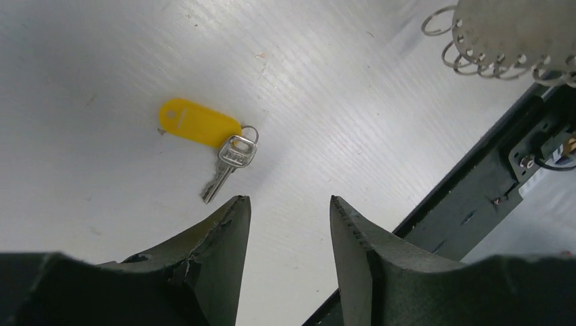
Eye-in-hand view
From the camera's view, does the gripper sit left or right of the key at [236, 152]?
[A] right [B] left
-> [A] right
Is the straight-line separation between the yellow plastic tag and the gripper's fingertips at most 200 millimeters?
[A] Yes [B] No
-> [A] Yes
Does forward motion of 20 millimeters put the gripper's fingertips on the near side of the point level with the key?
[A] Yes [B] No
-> [A] Yes
